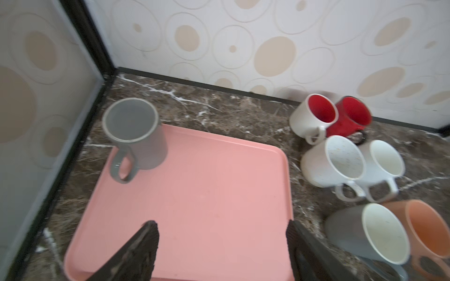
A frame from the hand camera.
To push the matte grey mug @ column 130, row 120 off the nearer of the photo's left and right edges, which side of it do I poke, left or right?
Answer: right
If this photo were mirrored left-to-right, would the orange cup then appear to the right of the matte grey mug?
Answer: no
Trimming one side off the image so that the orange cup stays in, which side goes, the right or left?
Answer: left
